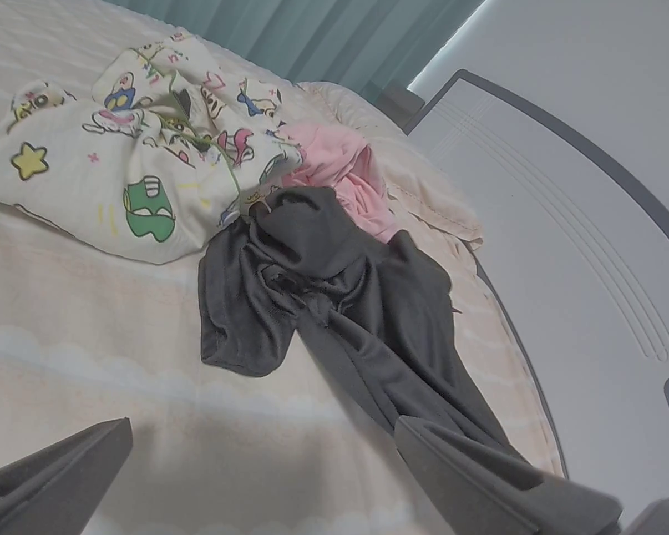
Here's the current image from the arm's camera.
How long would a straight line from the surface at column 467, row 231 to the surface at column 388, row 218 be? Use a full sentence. Measured in 3D, the distance from the surface at column 467, row 231 to the surface at column 388, row 218 is 50.8 cm.
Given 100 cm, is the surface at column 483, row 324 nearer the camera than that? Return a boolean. true
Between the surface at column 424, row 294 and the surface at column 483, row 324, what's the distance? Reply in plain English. Straight-line distance, the surface at column 424, row 294 to the surface at column 483, row 324: 40.4 cm.
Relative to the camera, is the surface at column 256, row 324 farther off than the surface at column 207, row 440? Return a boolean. true
